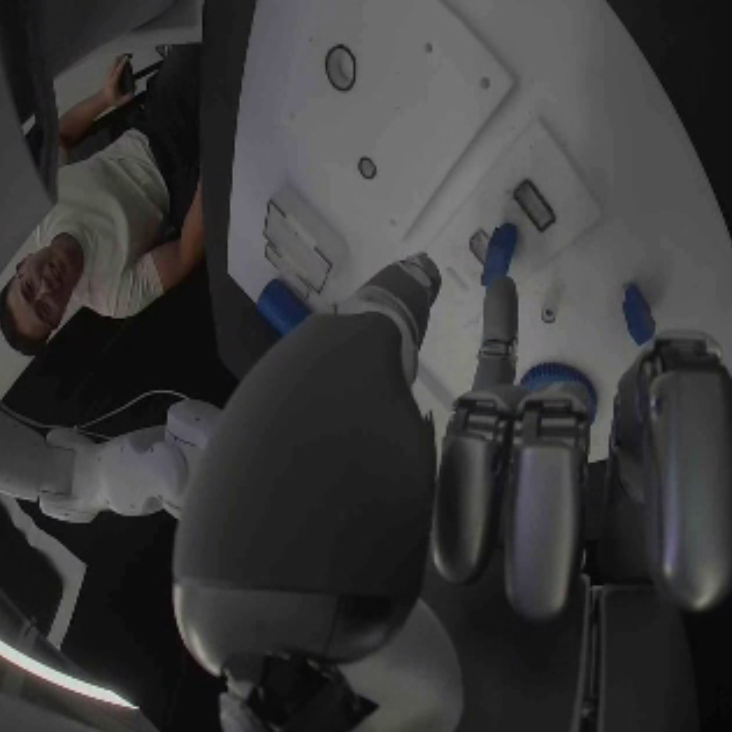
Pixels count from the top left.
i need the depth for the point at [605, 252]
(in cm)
The point at [605, 252] sits about 13.1 centimeters away.

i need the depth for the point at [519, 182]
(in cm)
The point at [519, 182] sits about 13.3 centimeters away.

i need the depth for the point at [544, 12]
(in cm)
The point at [544, 12] sits about 8.5 centimeters away.

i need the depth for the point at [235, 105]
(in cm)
The point at [235, 105] sits about 21.8 centimeters away.

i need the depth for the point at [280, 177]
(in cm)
The point at [280, 177] sits about 23.8 centimeters away.

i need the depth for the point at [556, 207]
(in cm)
The point at [556, 207] sits about 12.9 centimeters away.

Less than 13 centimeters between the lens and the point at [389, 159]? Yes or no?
no

